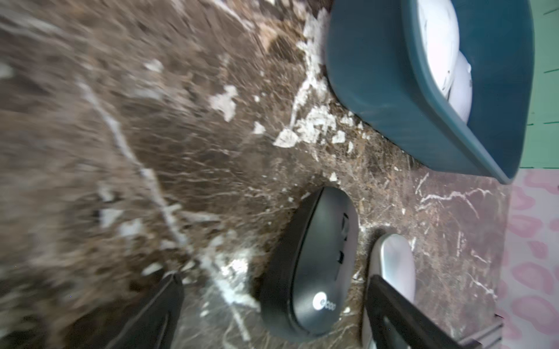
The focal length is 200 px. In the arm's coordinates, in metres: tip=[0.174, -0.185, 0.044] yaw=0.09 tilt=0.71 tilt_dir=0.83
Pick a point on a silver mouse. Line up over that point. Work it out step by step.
Silver mouse: at (393, 260)
Going straight down, the gripper lands at: (245, 259)
Error right in the picture ~ 0.137 m
Error up in the picture ~ -0.025 m
Picture right, in the arm's axes = (cos(yaw), sin(yaw)) = (cos(0.09), sin(0.09)) = (0.996, 0.090)
Picture up, in the arm's axes = (-sin(yaw), cos(yaw)) = (-0.090, 0.996)
Move = error right * picture right + error up * picture up = 0.137 * (0.996, 0.090) + (-0.025) * (-0.090, 0.996) = (0.139, -0.013) m
Target = tip + move = (0.174, -0.185) + (0.139, -0.013) = (0.313, -0.198) m
Length of the move = sqrt(0.139**2 + (-0.013)**2) = 0.140 m
Already lined up (within 0.02 m)? 0.140 >= 0.02, so no
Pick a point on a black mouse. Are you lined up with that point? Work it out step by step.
Black mouse: at (315, 265)
Going straight down, the gripper lands at: (245, 259)
Error right in the picture ~ 0.033 m
Error up in the picture ~ -0.001 m
Picture right, in the arm's axes = (cos(yaw), sin(yaw)) = (cos(0.09), sin(0.09)) = (0.996, 0.090)
Picture up, in the arm's axes = (-sin(yaw), cos(yaw)) = (-0.090, 0.996)
Move = error right * picture right + error up * picture up = 0.033 * (0.996, 0.090) + (-0.001) * (-0.090, 0.996) = (0.033, 0.002) m
Target = tip + move = (0.174, -0.185) + (0.033, 0.002) = (0.207, -0.183) m
Length of the move = sqrt(0.033**2 + 0.002**2) = 0.033 m
Lined up (within 0.02 m)? 0.033 >= 0.02, so no
